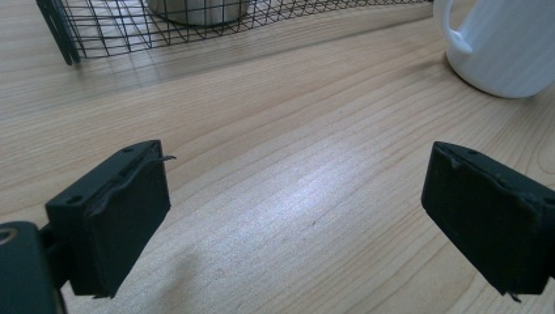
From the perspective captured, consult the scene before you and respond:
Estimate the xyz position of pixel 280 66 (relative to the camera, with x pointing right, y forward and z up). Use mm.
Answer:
(2, 213, 68)

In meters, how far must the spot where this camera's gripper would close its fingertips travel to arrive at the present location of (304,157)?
0.055

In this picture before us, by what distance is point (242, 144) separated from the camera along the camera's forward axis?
165 mm

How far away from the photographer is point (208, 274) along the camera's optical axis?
0.122m

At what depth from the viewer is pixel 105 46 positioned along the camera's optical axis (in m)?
0.181

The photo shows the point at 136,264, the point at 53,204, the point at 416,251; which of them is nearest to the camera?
the point at 53,204

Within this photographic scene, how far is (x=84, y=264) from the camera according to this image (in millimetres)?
60

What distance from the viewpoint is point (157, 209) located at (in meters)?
0.086

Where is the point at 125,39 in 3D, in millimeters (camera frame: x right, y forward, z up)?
(-110, 203, 84)

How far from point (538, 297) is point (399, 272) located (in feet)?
0.228

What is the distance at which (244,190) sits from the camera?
0.148m

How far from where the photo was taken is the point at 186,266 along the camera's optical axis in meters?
0.123

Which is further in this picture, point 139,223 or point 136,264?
point 136,264

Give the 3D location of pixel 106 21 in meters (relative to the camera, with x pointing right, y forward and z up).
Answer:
(-0.129, 0.212, 0.102)

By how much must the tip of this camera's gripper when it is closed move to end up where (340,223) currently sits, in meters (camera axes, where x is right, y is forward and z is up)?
(0.022, 0.033, -0.032)

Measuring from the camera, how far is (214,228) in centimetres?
13.4

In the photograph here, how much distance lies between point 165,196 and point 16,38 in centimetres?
19.3

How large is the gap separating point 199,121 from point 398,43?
0.649 ft

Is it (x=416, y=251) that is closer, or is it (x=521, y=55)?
(x=416, y=251)

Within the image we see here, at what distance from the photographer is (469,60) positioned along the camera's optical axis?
0.227m

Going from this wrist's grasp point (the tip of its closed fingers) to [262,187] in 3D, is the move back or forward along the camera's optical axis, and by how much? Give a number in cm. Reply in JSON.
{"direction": "forward", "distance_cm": 3.9}

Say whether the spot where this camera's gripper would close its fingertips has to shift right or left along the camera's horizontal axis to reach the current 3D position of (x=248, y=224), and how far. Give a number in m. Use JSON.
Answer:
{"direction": "left", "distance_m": 0.024}

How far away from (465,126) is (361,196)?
0.364 feet

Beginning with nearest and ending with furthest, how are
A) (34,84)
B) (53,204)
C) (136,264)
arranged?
(53,204), (136,264), (34,84)

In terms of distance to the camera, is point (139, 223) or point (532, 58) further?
point (532, 58)

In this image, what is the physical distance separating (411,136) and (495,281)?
0.438 feet

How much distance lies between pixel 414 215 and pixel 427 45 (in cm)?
18.9
